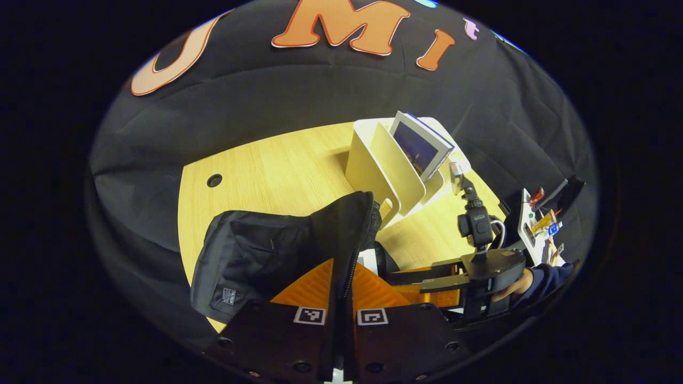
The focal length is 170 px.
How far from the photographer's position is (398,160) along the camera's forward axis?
39.0cm

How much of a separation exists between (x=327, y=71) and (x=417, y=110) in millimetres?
494

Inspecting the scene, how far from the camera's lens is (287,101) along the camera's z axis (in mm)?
449

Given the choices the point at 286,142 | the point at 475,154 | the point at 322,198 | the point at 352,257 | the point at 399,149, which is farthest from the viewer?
the point at 475,154

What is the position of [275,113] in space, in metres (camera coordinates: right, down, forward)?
(-0.213, -0.308, 0.472)

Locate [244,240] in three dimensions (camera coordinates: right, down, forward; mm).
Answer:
(-203, 107, 312)

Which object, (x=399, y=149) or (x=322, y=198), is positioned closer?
(x=399, y=149)

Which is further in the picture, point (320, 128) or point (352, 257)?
point (320, 128)

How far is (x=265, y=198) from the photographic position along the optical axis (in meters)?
0.437

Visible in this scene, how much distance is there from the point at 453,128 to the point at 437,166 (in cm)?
61.6

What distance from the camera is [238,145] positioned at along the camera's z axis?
52.6 cm

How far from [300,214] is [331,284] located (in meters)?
0.343

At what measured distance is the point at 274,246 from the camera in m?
0.316

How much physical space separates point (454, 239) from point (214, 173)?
82.3 centimetres

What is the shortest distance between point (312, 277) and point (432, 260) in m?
0.424

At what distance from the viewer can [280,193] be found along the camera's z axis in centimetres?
45.2

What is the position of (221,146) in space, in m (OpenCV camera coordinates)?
(-0.424, -0.201, 0.481)

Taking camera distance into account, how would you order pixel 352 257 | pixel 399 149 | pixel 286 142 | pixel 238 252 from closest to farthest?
pixel 352 257 → pixel 238 252 → pixel 399 149 → pixel 286 142

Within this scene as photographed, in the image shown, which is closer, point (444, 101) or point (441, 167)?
point (441, 167)

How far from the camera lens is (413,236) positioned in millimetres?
427

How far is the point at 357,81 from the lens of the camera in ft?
1.512

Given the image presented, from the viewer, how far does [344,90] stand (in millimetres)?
487

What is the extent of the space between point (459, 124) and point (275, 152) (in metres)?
0.871
